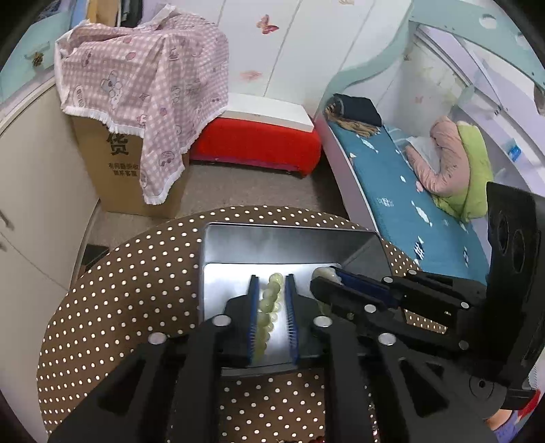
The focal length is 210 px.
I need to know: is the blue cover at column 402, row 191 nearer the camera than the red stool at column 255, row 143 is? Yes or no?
Yes.

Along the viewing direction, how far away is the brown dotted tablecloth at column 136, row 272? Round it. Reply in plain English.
That's 0.16 meters.

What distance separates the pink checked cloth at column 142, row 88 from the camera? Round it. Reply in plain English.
Somewhere near 0.41 meters.

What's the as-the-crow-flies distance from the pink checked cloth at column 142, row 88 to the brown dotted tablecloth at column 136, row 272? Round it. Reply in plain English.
~0.56 meters

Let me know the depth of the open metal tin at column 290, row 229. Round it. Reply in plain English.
Looks like 0.15 meters.

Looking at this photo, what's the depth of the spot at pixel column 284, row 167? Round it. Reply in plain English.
Around 1.31 meters.

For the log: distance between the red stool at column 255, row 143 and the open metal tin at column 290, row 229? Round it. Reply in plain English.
They're about 1.11 meters apart.

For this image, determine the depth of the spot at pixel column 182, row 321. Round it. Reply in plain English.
About 0.15 meters.

